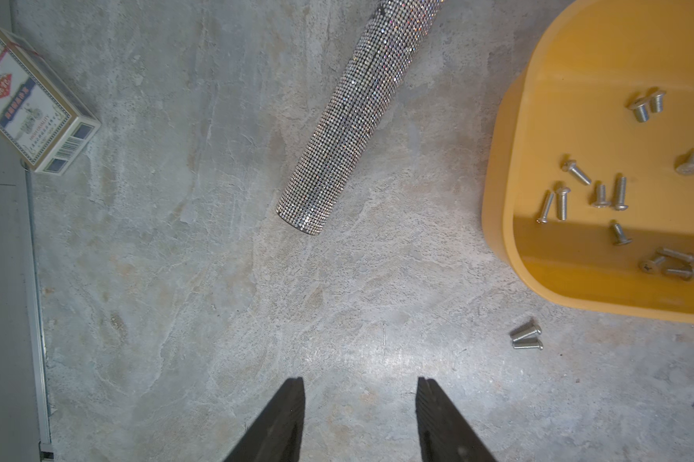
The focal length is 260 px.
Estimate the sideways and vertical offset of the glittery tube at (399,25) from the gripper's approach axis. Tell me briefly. It's 0.023 m right and 0.124 m up.
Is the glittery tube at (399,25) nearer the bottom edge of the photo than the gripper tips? No.
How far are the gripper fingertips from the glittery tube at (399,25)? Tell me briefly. Estimated at 0.189 m.
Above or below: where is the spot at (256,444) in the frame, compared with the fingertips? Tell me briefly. In the frame, the spot at (256,444) is below the fingertips.
